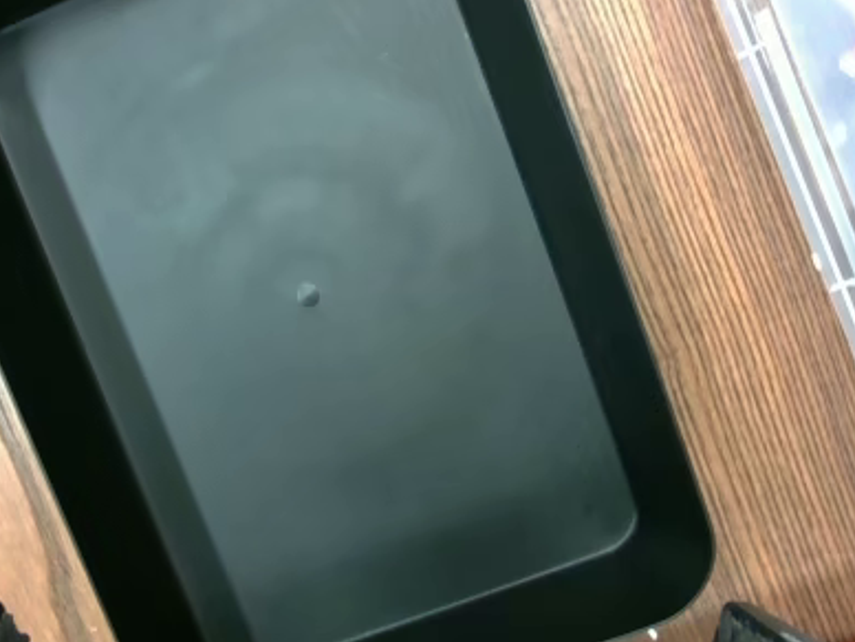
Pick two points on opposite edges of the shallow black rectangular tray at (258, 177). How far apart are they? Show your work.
True span ~ 19.3 cm
Opposite edges: (16, 395), (591, 191)
Span in pixels = sqrt((591 - 16)**2 + (395 - 191)**2) = 610 px
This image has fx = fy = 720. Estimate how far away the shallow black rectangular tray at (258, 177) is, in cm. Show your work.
Distance = focal length * true span / span in pixels = 720 * 19.3 / 610 = 22.8 cm
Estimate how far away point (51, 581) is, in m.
0.274
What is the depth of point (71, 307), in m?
0.260
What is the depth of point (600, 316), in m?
0.240
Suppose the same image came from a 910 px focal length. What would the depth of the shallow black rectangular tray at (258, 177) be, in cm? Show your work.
Distance = focal length * true span / span in pixels = 910 * 19.3 / 610 = 28.8 cm
